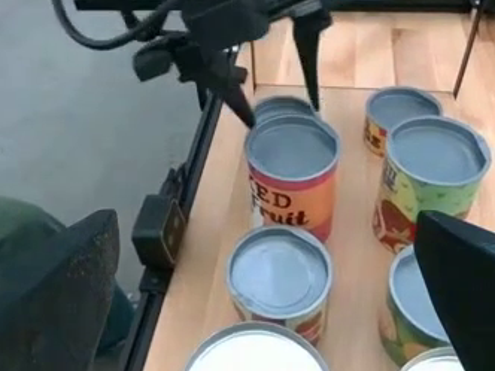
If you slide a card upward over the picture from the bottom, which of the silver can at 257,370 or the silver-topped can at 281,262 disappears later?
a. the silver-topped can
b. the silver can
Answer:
a
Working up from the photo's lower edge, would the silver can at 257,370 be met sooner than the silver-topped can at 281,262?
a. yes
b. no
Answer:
a
